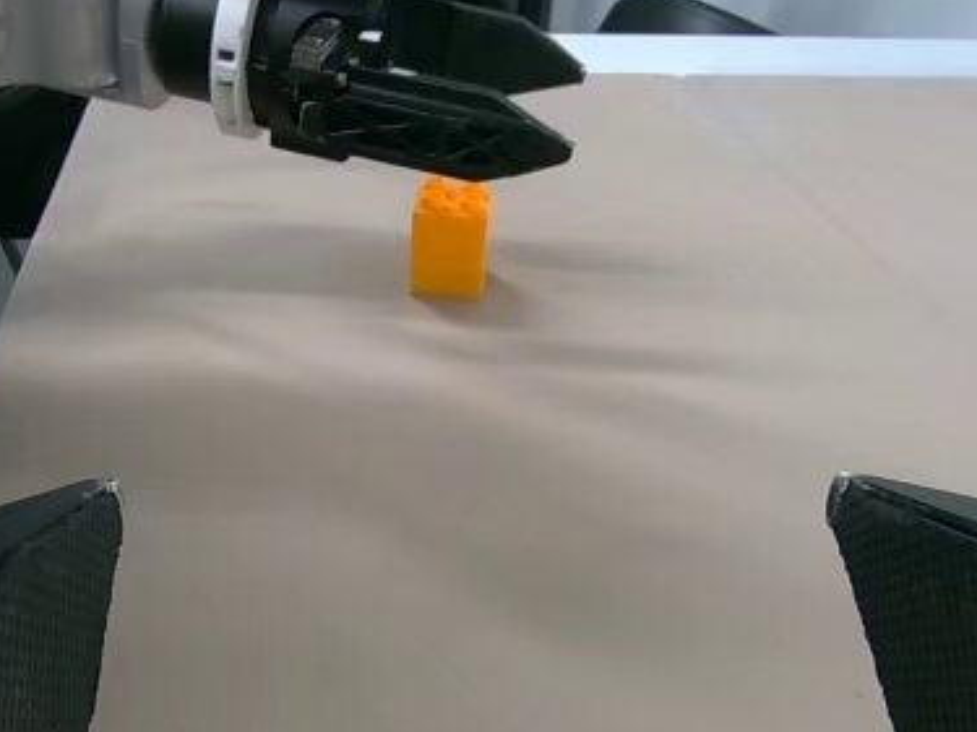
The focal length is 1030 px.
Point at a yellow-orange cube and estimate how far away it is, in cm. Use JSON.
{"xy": [452, 233], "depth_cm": 39.9}
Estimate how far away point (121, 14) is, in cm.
32.7
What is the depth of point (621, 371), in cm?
37.2
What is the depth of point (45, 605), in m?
0.081
